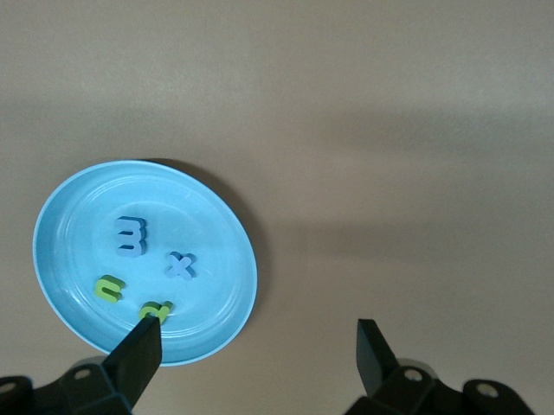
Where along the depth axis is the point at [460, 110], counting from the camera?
265 mm
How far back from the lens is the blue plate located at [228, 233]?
298 mm
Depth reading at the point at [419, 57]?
255 mm
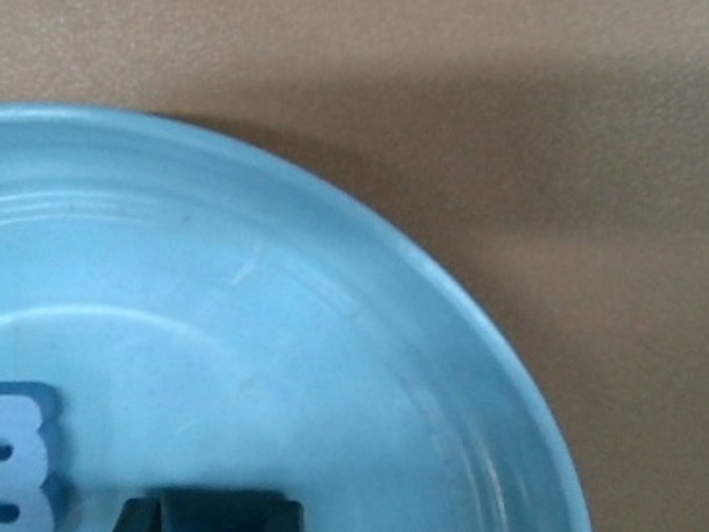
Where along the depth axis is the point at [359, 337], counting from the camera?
150 mm
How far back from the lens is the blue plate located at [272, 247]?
144 mm
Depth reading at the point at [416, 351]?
147 mm
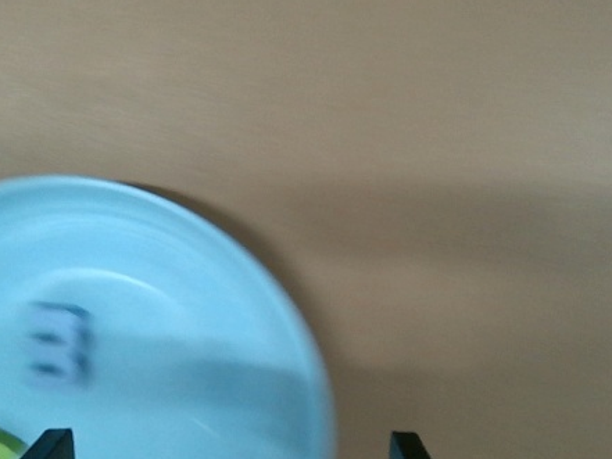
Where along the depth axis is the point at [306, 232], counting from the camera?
221 mm
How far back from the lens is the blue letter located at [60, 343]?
218 mm
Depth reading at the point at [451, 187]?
220 mm
